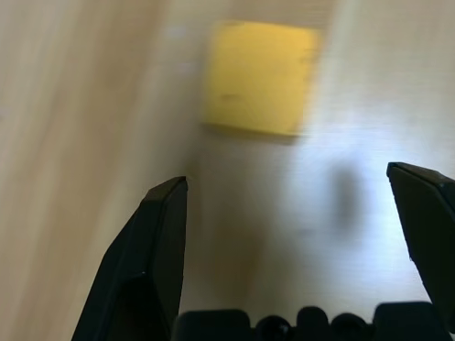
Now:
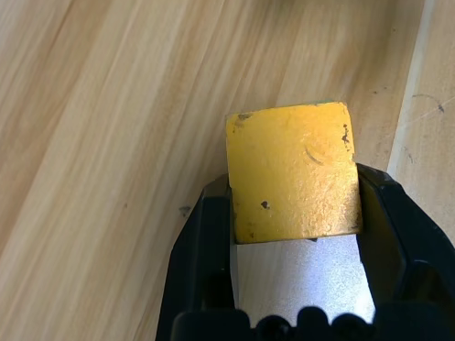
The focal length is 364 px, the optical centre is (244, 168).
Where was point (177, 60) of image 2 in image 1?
out of view
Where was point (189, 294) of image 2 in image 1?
on the gripper
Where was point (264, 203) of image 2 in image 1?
moved
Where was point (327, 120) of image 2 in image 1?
moved
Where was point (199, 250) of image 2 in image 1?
on the gripper
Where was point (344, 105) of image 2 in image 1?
moved
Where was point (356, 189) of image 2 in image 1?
moved
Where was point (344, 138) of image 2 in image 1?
moved
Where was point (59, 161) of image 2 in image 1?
out of view
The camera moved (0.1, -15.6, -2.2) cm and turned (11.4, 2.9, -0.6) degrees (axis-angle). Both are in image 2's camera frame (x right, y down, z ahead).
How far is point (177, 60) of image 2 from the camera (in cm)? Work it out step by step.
Match in image 1: out of view, so can't triangulate
Depth: about 24.7 cm
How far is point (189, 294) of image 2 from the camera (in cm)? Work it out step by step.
Match in image 1: it moves with the camera, so can't triangulate
Depth: about 7.7 cm
